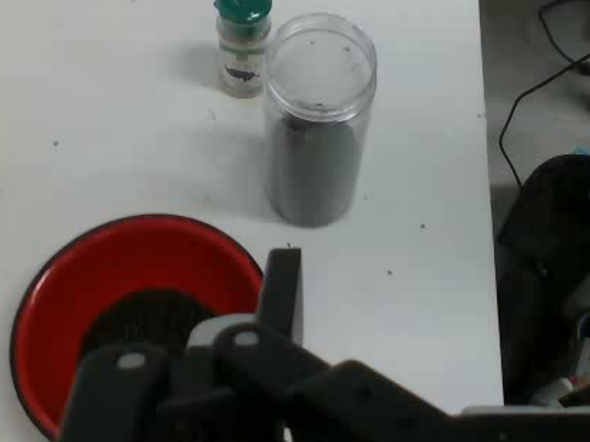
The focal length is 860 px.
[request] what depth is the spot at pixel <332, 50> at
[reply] about 18.8 in
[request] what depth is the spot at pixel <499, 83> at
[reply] about 51.0 in
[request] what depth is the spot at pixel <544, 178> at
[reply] about 42.7 in
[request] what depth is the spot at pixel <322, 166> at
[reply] about 21.0 in
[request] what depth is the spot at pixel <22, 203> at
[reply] about 24.8 in
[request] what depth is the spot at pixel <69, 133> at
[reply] about 25.5 in
